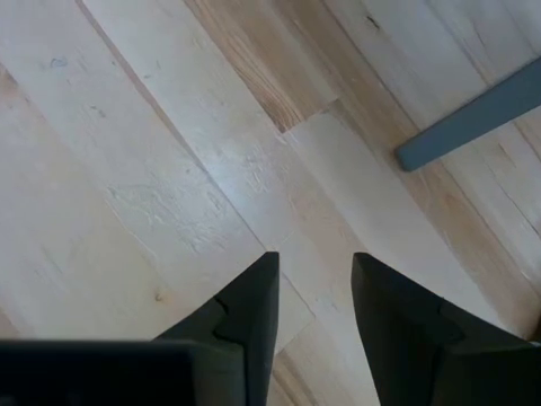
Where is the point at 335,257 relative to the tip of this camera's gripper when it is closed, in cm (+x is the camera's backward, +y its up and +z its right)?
(-7.2, -0.8, 1.7)

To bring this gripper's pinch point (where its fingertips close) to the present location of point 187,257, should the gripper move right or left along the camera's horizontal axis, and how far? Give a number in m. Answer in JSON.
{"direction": "left", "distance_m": 0.050}

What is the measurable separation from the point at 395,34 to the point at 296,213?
0.14 meters

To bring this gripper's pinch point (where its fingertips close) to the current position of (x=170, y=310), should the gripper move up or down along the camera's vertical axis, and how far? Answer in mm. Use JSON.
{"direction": "down", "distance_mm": 25}

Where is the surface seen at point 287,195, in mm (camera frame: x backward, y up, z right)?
(-181, 4, 9)

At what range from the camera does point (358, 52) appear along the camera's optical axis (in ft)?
0.72

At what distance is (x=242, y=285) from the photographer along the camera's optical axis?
3.22 inches

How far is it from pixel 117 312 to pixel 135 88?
9.9cm

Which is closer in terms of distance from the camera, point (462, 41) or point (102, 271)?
point (102, 271)

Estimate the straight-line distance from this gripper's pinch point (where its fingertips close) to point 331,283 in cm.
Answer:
7.3

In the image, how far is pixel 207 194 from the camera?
169 mm

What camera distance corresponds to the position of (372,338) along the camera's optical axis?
0.09 meters

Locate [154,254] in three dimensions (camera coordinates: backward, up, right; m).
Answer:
(-0.156, -0.022, -0.048)

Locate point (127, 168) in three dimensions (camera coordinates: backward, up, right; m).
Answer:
(-0.161, 0.015, -0.061)

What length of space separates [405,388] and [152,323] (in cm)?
10.9

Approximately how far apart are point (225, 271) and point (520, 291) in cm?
17.7

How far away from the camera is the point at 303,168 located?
187 millimetres

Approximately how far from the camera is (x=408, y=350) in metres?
0.07

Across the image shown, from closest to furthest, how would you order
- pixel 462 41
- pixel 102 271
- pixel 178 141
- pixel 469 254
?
pixel 102 271 → pixel 178 141 → pixel 469 254 → pixel 462 41

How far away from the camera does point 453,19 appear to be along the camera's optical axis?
254 millimetres

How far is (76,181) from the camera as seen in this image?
154 mm

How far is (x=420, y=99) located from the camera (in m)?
0.23

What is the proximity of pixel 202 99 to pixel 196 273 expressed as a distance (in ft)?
0.27

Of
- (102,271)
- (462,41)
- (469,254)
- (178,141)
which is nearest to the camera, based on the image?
(102,271)

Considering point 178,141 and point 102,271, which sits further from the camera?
point 178,141

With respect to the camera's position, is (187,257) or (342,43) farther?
(342,43)

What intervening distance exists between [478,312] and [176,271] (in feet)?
0.54
